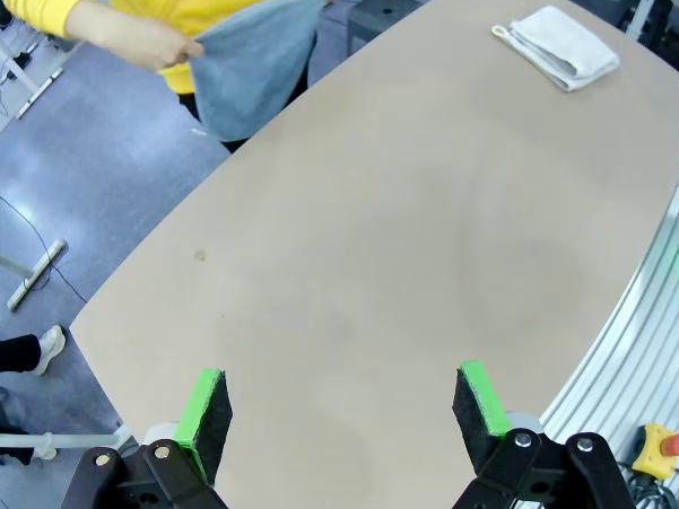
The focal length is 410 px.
Question: Tell me how far it is between point [417, 189] and point [218, 363]. [inches] Format: JSON
Answer: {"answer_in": 14.6}

Question: What distance is there between point [306, 255] and point [217, 357] in inches? Format: JSON
Answer: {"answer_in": 7.3}

Question: Tell me how far into the scene point [306, 255] sits, measured from the camera. [inches] Format: JSON
Answer: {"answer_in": 22.2}

Question: How long would a straight line from point [296, 184] to point [111, 62] be in inches? Format: JSON
Answer: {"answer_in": 98.1}

Question: Quick one: point [296, 184] or point [111, 62], which is farther out from the camera? Format: JSON
Answer: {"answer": "point [111, 62]"}

Question: distance camera point [218, 363]
[inches] Format: JSON
Answer: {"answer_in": 20.6}

Question: Depth estimate for point [217, 357], please. [inches] Format: JSON
Answer: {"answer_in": 20.8}

